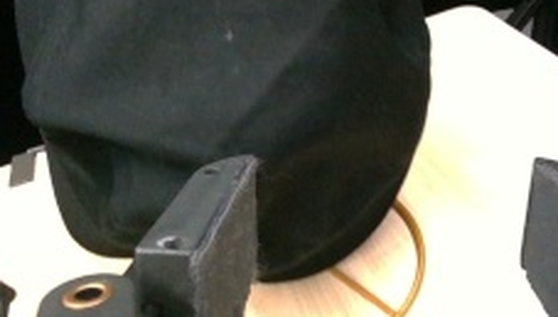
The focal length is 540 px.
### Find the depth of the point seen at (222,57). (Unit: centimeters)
20.4

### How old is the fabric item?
The photo doesn't show how old it is.

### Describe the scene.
A large, dark fabric item sits on a pale, wood-grained surface, with a thin, curved, golden-brown cord or loop beside it. Dark gripper parts show at the bottom and right edges of the view. The background at the top corners is mostly dark.

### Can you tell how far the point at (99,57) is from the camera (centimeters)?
21.2

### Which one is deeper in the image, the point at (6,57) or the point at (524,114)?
point at (6,57)

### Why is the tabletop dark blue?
It isn't; it's pale wood-coloured.

